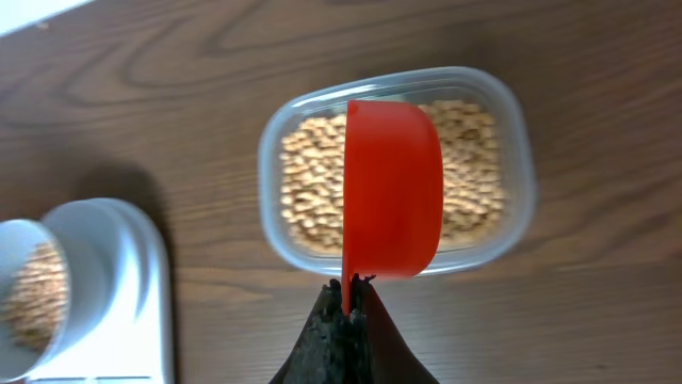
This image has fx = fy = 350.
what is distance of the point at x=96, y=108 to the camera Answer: about 375 mm
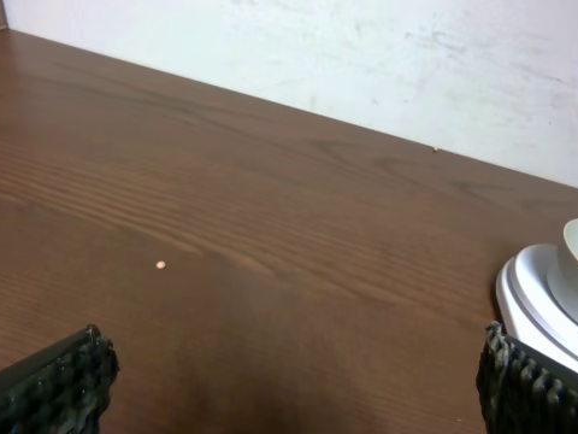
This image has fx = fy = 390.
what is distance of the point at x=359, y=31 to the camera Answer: about 523 mm
